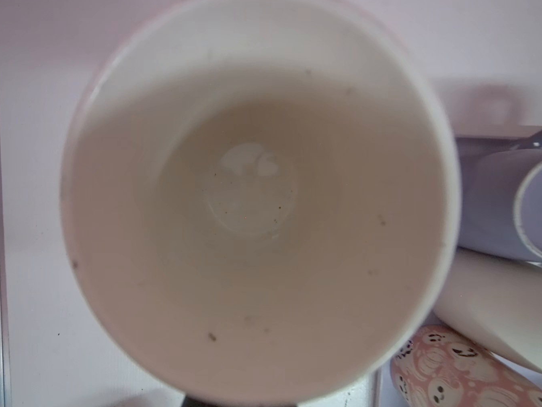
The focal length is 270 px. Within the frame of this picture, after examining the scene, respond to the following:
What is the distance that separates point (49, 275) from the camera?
0.873 feet

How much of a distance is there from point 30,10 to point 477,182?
452mm

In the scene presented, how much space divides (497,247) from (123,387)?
0.382m

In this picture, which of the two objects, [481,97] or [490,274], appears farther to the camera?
[481,97]

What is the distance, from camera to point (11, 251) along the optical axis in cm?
26.0

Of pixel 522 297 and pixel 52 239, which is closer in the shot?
pixel 522 297

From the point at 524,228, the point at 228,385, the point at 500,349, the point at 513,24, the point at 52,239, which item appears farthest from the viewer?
the point at 513,24

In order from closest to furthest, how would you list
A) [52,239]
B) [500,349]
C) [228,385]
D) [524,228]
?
[228,385] < [524,228] < [500,349] < [52,239]

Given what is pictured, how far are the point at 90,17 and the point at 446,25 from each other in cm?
36.3

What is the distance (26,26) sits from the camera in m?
0.253

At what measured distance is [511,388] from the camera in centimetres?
21.6

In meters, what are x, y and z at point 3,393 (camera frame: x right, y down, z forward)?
(-0.318, 0.212, 0.279)

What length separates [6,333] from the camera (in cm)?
26.6

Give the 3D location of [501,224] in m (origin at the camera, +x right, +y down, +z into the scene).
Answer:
(0.170, 0.015, 0.227)

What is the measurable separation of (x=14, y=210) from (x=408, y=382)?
1.426 feet

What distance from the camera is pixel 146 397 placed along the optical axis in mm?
284

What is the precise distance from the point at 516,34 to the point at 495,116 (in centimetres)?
7.7

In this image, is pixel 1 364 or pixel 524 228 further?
pixel 1 364

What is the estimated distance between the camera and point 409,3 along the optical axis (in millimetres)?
292

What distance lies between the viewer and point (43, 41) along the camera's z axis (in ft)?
0.837

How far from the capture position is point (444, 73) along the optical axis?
29.9 centimetres

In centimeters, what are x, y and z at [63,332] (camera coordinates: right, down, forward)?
(-23.1, 13.5, 27.1)

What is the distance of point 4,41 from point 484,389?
524mm
